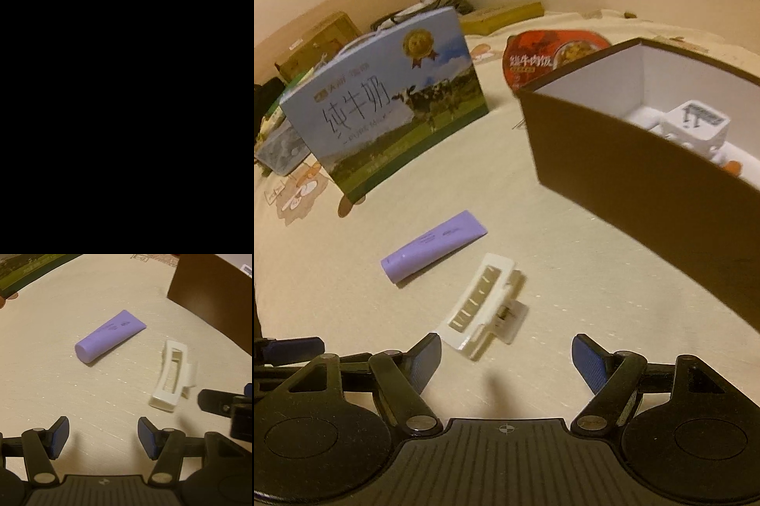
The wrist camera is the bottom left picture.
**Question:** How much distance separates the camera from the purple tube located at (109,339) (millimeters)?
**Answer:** Around 250 mm

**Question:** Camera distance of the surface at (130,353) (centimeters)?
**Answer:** Around 26.6 cm

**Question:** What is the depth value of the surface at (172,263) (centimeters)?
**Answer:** Around 38.5 cm

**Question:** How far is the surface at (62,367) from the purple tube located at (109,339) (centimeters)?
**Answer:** Around 7.0 cm

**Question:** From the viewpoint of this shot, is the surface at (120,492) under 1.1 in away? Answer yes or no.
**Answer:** No

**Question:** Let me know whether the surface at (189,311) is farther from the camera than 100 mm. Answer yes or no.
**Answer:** Yes

